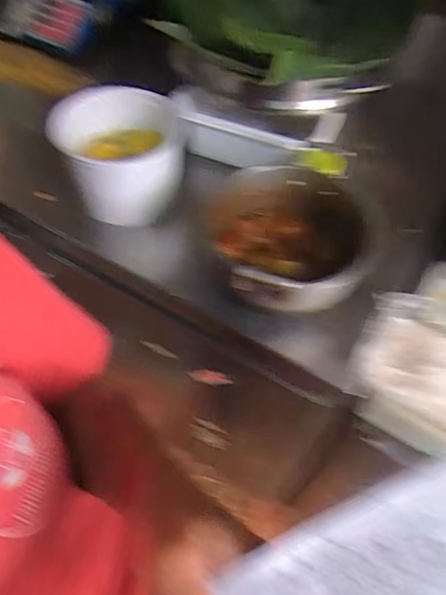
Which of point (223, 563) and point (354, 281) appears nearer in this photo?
point (223, 563)

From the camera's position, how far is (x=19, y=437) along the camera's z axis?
23.2cm

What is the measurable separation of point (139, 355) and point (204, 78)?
1.394 ft

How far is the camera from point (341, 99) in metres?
0.62

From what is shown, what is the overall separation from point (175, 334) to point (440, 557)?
58.4cm

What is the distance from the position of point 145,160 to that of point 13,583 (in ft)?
1.40

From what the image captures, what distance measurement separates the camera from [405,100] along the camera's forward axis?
103.6 cm

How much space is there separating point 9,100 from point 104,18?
0.719 feet

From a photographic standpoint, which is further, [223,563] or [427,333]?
[427,333]

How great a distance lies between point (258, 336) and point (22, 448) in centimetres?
35.9

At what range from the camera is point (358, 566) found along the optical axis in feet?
0.53

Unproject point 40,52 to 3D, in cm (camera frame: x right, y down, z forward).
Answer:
(-33.2, -44.5, 83.8)

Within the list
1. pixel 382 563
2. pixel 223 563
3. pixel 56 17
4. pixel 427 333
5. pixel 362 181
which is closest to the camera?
pixel 382 563

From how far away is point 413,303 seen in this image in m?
0.56

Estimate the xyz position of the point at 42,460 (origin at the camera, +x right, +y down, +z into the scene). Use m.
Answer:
(-0.095, 0.085, 0.242)

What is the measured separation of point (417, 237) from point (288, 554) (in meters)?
0.58

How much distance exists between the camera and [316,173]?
0.58 meters

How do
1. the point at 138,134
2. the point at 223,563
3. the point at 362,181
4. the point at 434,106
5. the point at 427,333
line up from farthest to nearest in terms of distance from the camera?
1. the point at 434,106
2. the point at 362,181
3. the point at 138,134
4. the point at 427,333
5. the point at 223,563

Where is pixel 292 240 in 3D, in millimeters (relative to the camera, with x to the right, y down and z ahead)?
(88, -72, 585)

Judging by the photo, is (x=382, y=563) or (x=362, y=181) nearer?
(x=382, y=563)

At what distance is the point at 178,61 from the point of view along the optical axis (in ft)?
2.09

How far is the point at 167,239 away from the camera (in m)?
0.64

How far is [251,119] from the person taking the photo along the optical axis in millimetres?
642
